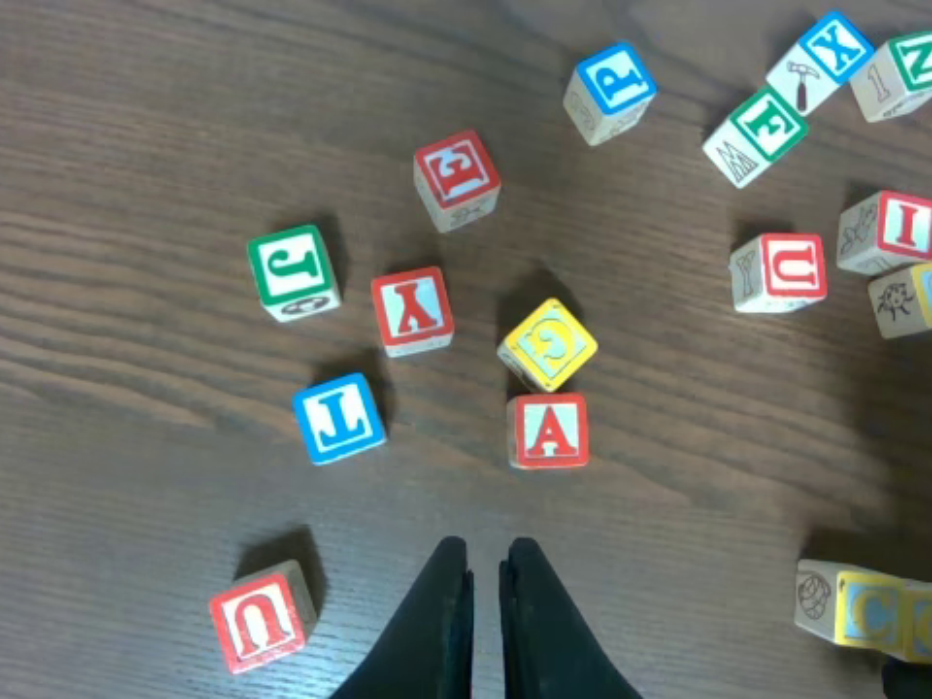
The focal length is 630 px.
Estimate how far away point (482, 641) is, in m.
0.275
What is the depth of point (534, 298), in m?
0.302
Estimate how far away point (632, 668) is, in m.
0.279
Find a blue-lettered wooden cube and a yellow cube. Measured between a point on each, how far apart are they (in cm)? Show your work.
Blue-lettered wooden cube: pixel (336, 410), depth ≈ 25.5 cm
Yellow cube: pixel (548, 346), depth ≈ 26.8 cm
Difference in the image plane ≈ 9.0 cm
Depth difference = 26.8 - 25.5 = 1.3 cm
Straight-line distance = sqrt(difference in the image plane^2 + depth difference^2) = sqrt(9.0^2 + 1.3^2) = 9.1 cm
